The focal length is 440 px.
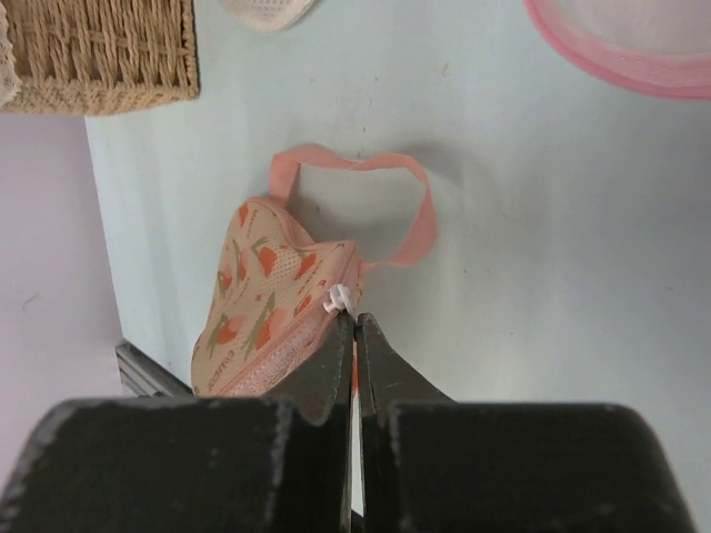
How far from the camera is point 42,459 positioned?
0.031 meters

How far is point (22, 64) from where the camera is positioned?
1.026 ft

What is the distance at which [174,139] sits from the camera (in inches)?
18.17

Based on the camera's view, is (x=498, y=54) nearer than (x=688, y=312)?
No

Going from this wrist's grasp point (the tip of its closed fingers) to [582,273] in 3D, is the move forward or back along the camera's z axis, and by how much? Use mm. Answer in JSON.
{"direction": "forward", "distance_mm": 42}

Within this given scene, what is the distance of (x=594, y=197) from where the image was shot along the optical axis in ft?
0.596

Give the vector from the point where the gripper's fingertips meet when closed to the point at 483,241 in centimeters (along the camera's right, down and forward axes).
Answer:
(6.5, -3.1, 7.4)

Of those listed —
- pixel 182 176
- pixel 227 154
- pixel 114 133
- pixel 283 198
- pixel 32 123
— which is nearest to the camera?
pixel 283 198

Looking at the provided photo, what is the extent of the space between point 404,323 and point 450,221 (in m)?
0.074

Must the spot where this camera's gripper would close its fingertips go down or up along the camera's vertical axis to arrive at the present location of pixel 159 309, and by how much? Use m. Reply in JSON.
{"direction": "down", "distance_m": 0.039}

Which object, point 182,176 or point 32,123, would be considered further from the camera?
point 32,123

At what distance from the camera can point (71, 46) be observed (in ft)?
1.088

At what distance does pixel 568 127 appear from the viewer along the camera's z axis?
0.604ft

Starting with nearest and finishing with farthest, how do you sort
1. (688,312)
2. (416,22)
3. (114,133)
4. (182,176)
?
1. (688,312)
2. (416,22)
3. (182,176)
4. (114,133)

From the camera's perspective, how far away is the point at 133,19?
35.5cm

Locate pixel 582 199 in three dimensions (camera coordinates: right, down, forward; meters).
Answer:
(0.095, -0.030, 0.185)

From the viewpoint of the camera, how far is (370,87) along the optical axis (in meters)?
0.257

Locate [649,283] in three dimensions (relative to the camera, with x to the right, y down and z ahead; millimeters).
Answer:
(116, 6, 173)

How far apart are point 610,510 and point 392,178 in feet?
0.789

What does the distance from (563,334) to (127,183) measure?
1.951ft

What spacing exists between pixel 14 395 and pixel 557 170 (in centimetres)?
88.0

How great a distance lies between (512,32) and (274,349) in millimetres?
171

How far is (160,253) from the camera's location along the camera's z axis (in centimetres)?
55.8

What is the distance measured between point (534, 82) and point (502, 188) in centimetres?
4.8

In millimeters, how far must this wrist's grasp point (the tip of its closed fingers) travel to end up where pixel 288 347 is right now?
26

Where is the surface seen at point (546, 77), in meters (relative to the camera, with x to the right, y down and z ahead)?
(0.080, -0.083, 0.186)

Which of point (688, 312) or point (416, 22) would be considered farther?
point (416, 22)
